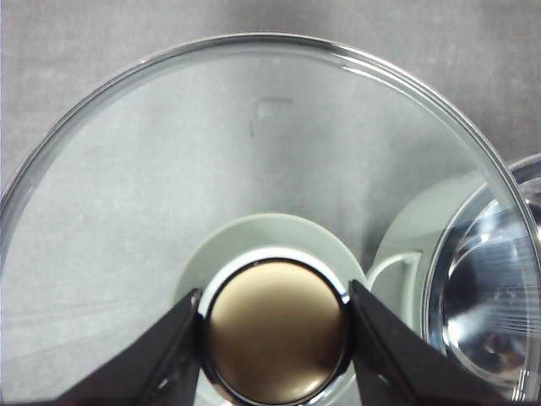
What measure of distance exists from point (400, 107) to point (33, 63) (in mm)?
393

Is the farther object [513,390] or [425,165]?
[425,165]

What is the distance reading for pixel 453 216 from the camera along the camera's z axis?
26.5 centimetres

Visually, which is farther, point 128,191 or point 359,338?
point 128,191

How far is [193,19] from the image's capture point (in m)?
0.421

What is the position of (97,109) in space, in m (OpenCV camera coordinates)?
(-0.079, -0.040, 0.165)

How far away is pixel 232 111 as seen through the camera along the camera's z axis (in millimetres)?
408

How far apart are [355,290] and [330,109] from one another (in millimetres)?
323

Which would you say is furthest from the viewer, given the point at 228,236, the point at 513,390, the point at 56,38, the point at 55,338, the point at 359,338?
the point at 56,38

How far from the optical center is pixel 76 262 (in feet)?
1.249

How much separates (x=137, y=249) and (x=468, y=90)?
386mm

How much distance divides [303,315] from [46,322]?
0.362 metres

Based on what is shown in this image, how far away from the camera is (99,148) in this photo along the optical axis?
1.304 ft

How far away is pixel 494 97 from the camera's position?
416mm

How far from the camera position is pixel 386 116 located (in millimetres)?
412

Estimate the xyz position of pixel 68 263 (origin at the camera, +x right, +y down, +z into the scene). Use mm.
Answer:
(-209, 60, 380)

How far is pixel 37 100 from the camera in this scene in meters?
0.402

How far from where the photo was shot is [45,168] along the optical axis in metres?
0.162

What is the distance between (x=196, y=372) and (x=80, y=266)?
0.329 metres

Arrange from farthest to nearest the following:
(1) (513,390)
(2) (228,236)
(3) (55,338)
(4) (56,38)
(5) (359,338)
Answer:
(4) (56,38)
(3) (55,338)
(1) (513,390)
(2) (228,236)
(5) (359,338)

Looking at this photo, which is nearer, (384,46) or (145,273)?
(145,273)

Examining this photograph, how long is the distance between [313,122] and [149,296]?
24.4 centimetres

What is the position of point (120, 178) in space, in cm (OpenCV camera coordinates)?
(-16.5, -2.4, 39.4)
